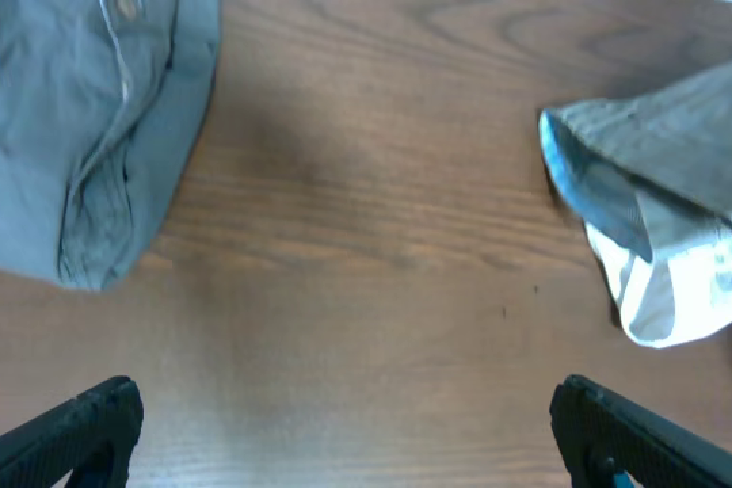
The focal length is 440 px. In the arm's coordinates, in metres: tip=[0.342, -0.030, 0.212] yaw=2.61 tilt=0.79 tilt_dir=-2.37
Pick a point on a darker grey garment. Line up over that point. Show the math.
Darker grey garment: pixel (61, 83)
Going straight down, the gripper lands at: (262, 385)
Offset right in the picture ≈ -0.142 m
Offset up in the picture ≈ 0.180 m
Picture right, in the arm's axes = (cos(yaw), sin(yaw)) = (cos(2.61), sin(2.61)) = (-0.862, 0.507)
Picture up, in the arm's axes = (-sin(yaw), cos(yaw)) = (-0.507, -0.862)
Move = offset right × picture right + offset up × picture up = -0.142 × (-0.862, 0.507) + 0.180 × (-0.507, -0.862) = (0.031, -0.227) m
New position = tip + move = (0.342, -0.030) + (0.031, -0.227) = (0.373, -0.257) m
Distance to move = √(0.031² + (-0.227)²) = 0.229 m
Lined up before moving (within 0.02 m)? 0.229 ≥ 0.02, so no
